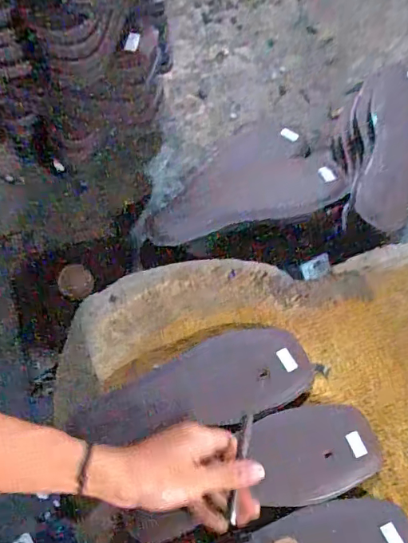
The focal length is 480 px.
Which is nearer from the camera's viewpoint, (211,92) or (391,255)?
(391,255)

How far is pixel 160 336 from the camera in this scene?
51.1 centimetres

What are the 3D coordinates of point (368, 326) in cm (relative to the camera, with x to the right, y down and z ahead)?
(17.5, 6.4, 51.2)

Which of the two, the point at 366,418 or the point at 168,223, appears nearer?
the point at 366,418

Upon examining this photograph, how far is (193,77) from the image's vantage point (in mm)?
803

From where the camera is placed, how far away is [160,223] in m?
0.64

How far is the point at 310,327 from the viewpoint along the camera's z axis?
516 millimetres

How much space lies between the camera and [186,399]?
1.547 ft

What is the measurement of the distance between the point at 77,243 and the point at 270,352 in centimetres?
29.6

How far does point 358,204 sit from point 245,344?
249mm

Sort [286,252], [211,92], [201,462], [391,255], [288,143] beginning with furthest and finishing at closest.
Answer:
1. [211,92]
2. [288,143]
3. [286,252]
4. [391,255]
5. [201,462]

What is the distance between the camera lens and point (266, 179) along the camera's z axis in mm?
676

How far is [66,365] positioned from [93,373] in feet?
0.11

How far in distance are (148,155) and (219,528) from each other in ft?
1.68

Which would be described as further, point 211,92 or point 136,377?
point 211,92

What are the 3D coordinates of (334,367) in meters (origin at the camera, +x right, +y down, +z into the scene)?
(0.141, 0.106, 0.503)

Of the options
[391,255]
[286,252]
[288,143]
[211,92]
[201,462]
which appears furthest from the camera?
[211,92]

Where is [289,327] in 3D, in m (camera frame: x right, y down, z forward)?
(0.092, 0.065, 0.515)

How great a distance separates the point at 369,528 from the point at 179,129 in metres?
0.58

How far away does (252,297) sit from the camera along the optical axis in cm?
52.6

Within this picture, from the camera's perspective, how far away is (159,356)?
0.50m

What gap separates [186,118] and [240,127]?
7.9cm

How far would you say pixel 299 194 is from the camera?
632 mm
